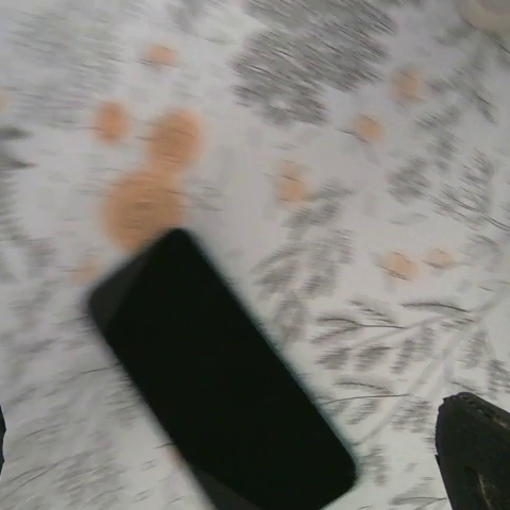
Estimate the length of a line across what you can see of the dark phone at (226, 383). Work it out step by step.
Actual size: about 6.6 cm
Edge pixels: (165, 429), (273, 349)
Size in the image = sqrt((273 - 165)^2 + (429 - 349)^2) = 134 px
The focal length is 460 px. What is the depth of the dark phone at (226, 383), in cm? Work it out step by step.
Depth = focal length * actual size / size in the image = 460 * 6.6 / 134 = 22.7 cm
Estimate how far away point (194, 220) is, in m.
0.238
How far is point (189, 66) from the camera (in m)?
0.248
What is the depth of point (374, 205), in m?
0.221
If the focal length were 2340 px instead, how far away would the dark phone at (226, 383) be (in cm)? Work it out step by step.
Depth = focal length * actual size / size in the image = 2340 * 6.6 / 134 = 115.3 cm
